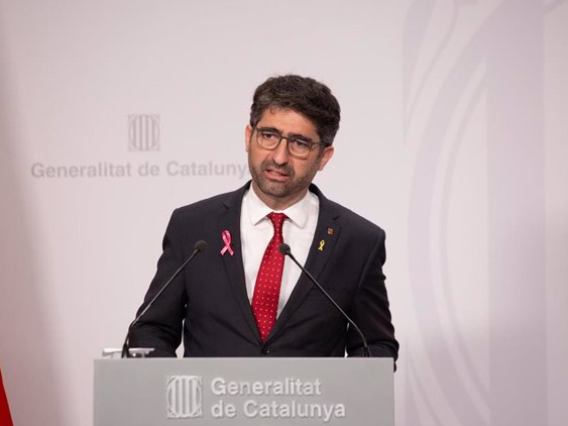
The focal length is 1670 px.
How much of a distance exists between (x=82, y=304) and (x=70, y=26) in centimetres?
135

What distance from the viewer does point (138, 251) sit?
809cm

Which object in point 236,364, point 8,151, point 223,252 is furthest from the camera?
point 8,151

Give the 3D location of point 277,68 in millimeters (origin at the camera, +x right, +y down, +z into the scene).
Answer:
(-29, -705, 8130)

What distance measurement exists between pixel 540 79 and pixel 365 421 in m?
4.70

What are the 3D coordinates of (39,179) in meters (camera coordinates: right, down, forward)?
(-1.18, -0.16, 8.09)

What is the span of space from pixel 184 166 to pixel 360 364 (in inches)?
173

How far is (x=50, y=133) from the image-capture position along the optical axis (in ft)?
26.5

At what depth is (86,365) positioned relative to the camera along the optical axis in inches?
320

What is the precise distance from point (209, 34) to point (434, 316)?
69.1 inches

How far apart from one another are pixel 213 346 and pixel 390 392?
1.60 m

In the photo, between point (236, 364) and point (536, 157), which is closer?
point (236, 364)

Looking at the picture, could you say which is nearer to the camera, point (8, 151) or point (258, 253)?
point (258, 253)

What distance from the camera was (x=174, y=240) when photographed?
223 inches

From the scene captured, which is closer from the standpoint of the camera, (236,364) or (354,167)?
(236,364)

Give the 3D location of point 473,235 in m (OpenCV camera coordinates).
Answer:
(0.93, 0.11, 8.15)

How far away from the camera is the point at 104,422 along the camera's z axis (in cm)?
366

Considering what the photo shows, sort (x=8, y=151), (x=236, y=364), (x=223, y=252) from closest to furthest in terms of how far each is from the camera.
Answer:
(x=236, y=364), (x=223, y=252), (x=8, y=151)

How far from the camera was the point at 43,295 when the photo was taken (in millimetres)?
8080

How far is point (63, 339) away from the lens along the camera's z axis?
26.5 ft

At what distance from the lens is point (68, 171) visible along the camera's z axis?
810 cm

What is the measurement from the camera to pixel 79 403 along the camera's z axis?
8121mm

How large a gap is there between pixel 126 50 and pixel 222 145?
66cm
